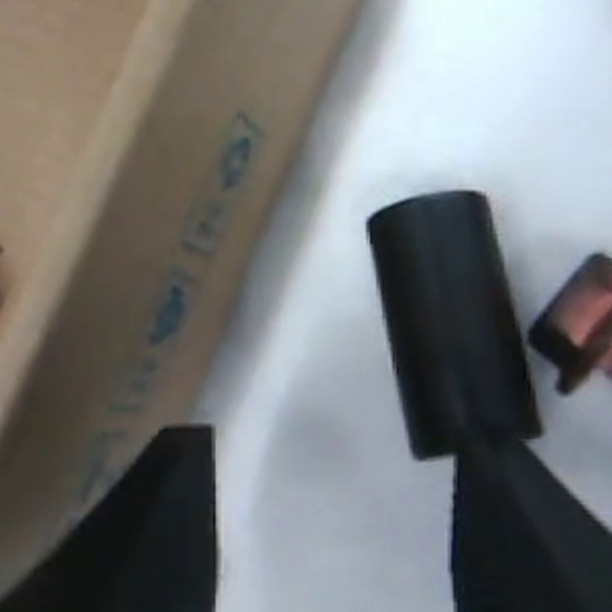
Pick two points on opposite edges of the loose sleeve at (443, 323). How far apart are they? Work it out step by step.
Actual size: about 1.7 cm
Endpoints: (388, 335), (514, 309)
Size in pixels = sqrt((514 - 388)^2 + (335 - 309)^2) = 129 px
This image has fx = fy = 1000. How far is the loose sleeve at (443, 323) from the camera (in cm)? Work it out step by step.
Depth = focal length * actual size / size in pixels = 1000 * 1.7 / 129 = 13.2 cm
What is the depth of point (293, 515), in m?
0.138
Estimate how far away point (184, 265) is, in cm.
12.2
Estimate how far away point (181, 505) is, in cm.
9.7
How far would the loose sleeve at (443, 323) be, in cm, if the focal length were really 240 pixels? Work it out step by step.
Depth = focal length * actual size / size in pixels = 240 * 1.7 / 129 = 3.2 cm
